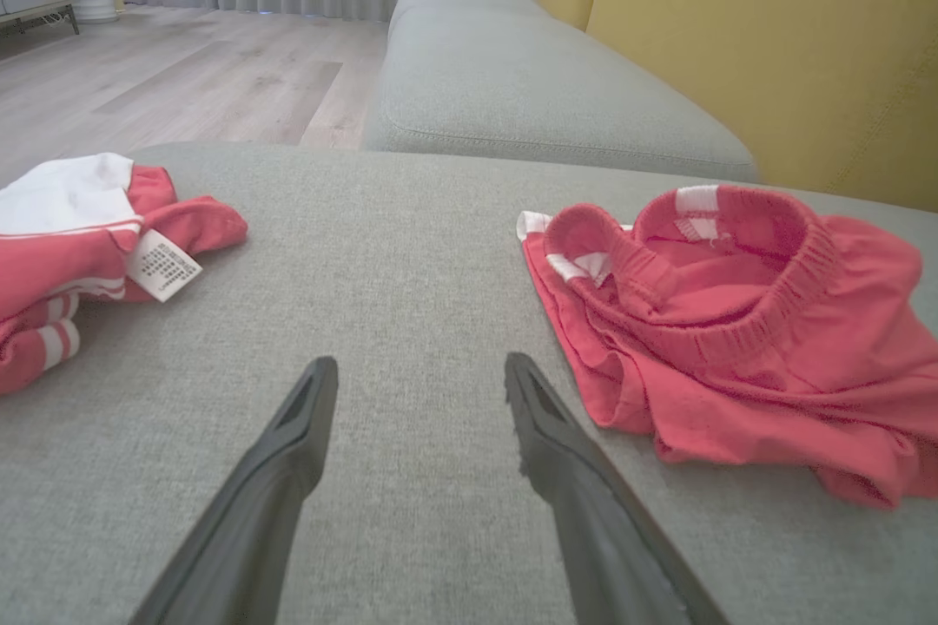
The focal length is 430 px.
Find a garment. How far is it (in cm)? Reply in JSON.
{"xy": [753, 352], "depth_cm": 15.4}
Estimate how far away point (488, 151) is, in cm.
53.7
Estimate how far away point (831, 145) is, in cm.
52.0
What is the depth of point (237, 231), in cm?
23.5
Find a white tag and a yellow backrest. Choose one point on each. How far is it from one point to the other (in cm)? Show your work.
White tag: pixel (162, 267), depth ≈ 19.9 cm
Yellow backrest: pixel (834, 79), depth ≈ 50.8 cm
Gap across the image ≈ 71.4 cm
Depth gap = 50.8 - 19.9 = 30.9 cm
Distance = √(gap across the image² + depth gap²) = √(71.4² + 30.9²) = 77.8 cm
